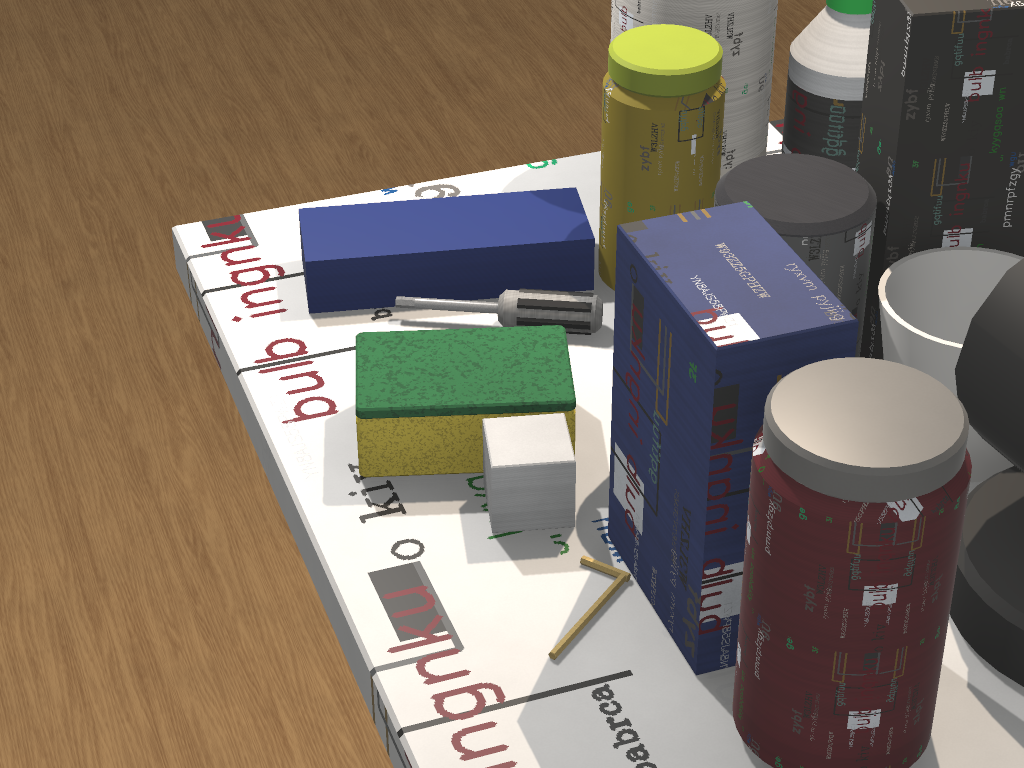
Give the depth of the screwdriver at (527, 308) relative to the camera.
Answer: approx. 102.5 cm
Depth of the spot at pixel (841, 66) from the viewer?
Answer: approx. 106.7 cm
How far into the scene is the spot at pixel (801, 171), counting from the camera?
Answer: approx. 94.7 cm
